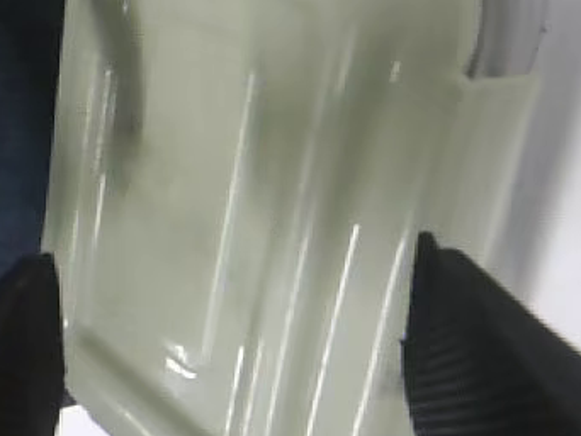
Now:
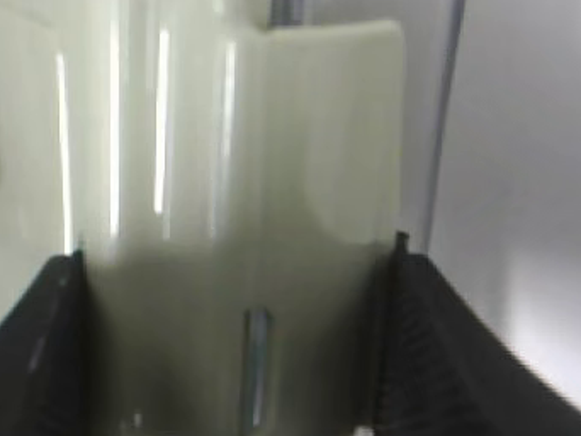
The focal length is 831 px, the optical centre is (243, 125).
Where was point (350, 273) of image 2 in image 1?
moved
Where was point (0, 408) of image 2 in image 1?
on the gripper
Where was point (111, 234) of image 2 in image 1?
[312, 214]
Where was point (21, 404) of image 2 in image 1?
on the gripper
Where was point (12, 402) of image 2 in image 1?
on the gripper
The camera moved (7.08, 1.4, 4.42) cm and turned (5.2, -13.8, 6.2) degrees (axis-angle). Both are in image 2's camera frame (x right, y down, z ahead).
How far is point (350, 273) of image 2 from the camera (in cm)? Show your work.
In image 1: it moved, so can't triangulate
Estimated depth ≈ 10.4 cm
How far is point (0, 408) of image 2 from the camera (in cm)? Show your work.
In image 1: it moves with the camera, so can't triangulate
Estimated depth ≈ 7.7 cm
